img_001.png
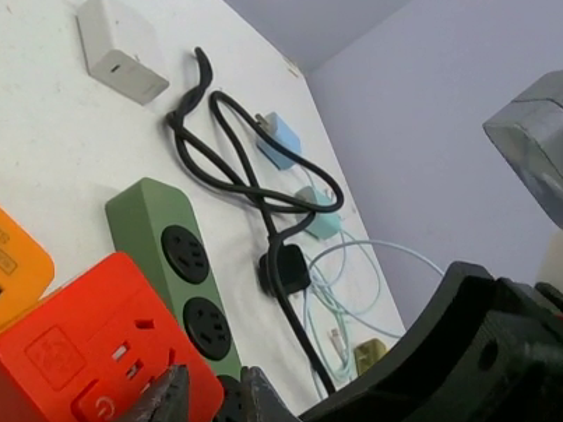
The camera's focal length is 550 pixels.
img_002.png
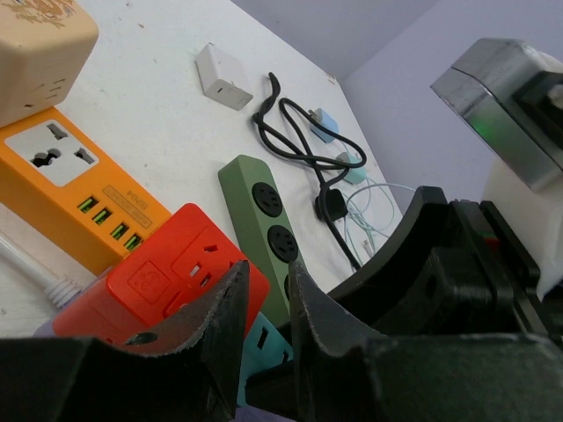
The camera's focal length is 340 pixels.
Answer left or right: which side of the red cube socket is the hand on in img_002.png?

Right

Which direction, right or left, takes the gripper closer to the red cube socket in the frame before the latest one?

Left

